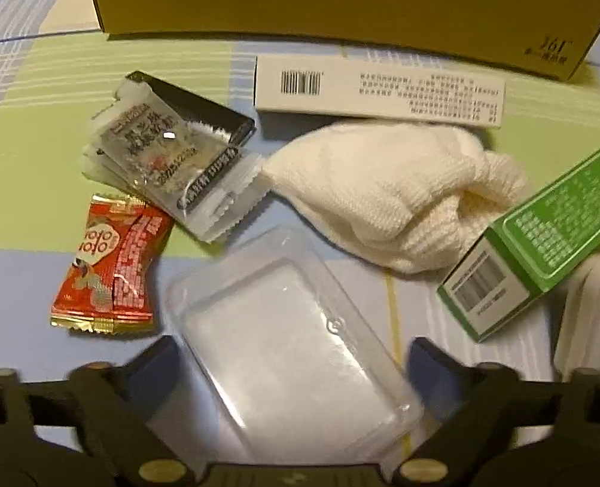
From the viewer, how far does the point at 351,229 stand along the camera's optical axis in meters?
0.177

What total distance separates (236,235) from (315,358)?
0.063 m

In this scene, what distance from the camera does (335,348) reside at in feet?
0.566

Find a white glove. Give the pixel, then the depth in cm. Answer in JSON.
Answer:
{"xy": [396, 190], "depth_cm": 15.5}

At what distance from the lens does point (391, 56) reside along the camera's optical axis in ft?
0.872

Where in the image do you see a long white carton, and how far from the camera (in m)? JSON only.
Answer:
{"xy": [381, 92], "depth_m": 0.198}

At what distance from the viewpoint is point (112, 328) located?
15.6cm

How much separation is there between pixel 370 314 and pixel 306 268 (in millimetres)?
33

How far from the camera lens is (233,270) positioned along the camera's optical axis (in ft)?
0.605

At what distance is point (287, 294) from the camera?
18.2 centimetres

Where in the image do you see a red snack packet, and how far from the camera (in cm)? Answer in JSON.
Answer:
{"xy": [109, 268], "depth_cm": 15.9}

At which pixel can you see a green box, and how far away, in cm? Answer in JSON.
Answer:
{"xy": [551, 232], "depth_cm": 14.0}

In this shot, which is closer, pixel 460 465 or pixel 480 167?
pixel 460 465

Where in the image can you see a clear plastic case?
(288, 346)

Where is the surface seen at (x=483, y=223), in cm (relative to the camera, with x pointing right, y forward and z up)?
(7.3, 16.7, 0.8)

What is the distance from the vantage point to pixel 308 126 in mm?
227

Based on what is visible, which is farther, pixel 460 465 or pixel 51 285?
pixel 51 285

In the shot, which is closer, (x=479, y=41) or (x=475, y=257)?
(x=475, y=257)

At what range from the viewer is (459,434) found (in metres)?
0.071

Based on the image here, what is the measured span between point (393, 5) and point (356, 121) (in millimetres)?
94

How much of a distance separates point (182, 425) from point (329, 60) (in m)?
0.168

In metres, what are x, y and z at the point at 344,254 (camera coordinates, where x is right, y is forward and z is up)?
(0.019, 0.193, -0.005)
